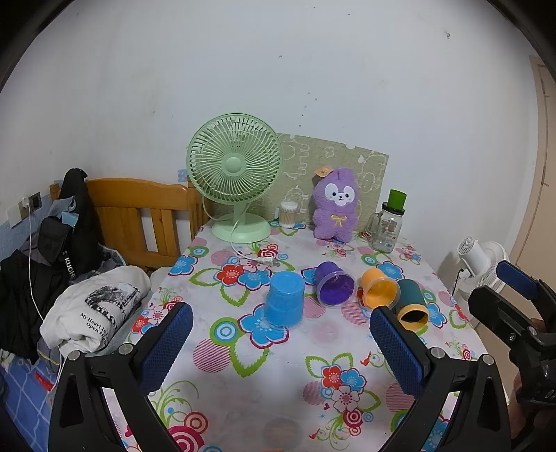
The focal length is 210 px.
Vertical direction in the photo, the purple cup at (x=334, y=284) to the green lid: up.
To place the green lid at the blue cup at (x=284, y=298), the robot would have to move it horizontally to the left in the image.
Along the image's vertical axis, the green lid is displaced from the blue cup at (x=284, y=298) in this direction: up.
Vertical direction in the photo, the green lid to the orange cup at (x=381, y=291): down.
